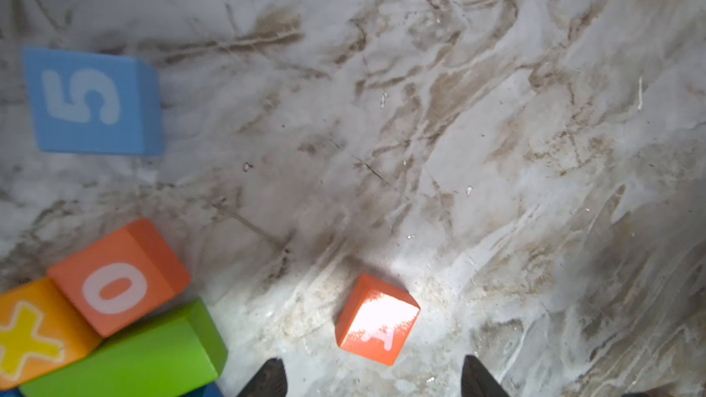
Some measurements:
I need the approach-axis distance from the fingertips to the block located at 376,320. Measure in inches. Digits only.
1.3
